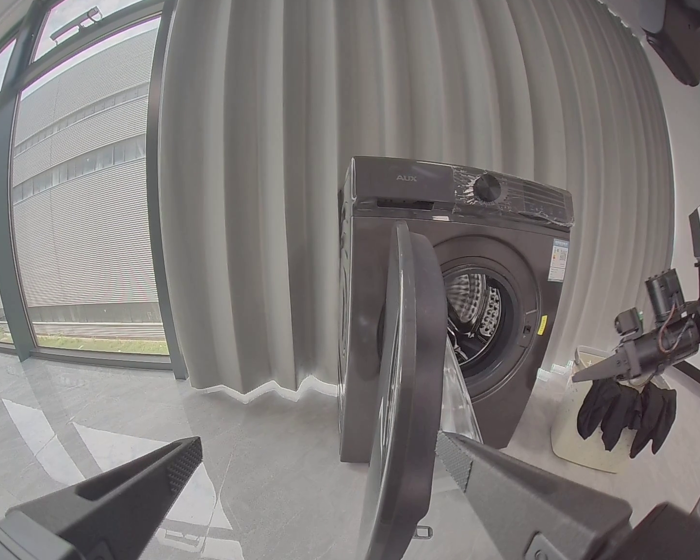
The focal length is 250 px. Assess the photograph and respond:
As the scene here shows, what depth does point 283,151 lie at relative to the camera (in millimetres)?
800

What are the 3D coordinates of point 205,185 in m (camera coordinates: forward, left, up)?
(0.817, 0.518, 0.363)

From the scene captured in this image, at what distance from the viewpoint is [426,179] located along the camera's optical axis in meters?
0.510

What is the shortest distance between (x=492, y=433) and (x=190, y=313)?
1184 millimetres

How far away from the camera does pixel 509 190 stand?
529 mm

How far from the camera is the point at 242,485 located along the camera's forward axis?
534 millimetres

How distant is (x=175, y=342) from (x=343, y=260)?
2.826 feet

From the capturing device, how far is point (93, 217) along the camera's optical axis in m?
0.923

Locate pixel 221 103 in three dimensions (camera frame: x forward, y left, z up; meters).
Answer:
(0.723, 0.421, 0.637)

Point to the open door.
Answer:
(406, 406)

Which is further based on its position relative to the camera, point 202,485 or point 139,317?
point 139,317

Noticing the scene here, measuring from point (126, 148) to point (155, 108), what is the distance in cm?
30.2

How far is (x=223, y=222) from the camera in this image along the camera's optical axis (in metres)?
0.811

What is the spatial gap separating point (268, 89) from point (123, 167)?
81.8cm

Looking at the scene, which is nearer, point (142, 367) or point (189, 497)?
point (189, 497)

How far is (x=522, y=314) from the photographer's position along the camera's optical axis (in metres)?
0.603

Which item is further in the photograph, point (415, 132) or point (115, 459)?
point (415, 132)

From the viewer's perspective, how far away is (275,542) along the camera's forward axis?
1.273 feet
